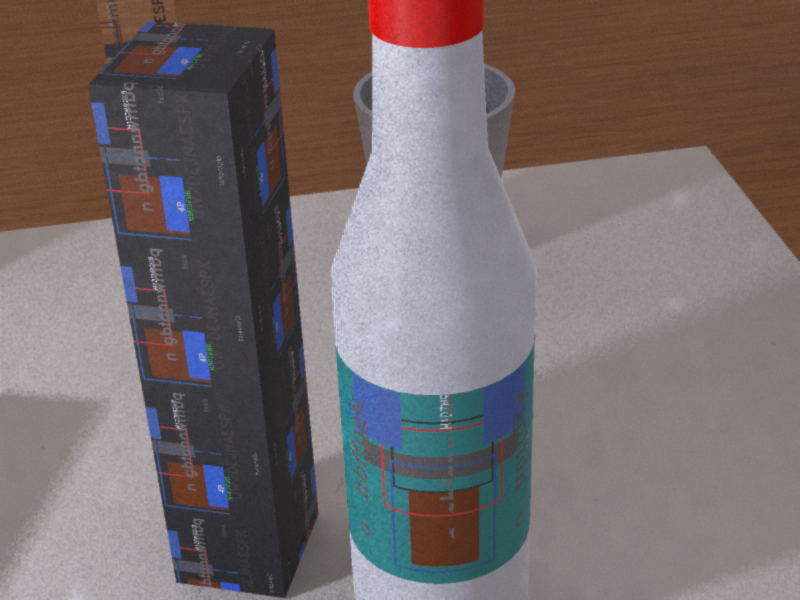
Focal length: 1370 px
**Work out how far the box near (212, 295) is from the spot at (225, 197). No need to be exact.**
about 35 millimetres

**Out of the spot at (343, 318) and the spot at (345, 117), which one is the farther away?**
the spot at (345, 117)

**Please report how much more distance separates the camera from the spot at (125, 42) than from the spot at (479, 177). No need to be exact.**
about 1832 millimetres

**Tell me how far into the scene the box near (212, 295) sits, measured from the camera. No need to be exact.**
about 412 millimetres

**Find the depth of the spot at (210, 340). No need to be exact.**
about 422 millimetres

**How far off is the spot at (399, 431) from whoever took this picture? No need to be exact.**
about 398 millimetres

